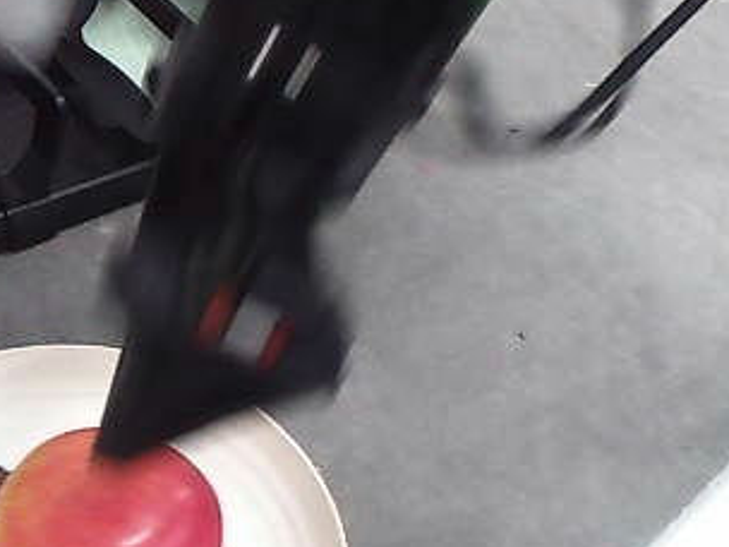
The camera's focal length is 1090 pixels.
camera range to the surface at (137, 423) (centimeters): 32
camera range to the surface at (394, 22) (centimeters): 28
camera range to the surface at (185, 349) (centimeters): 30
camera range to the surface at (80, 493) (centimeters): 37
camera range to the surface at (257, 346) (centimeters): 31
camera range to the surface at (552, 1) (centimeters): 87
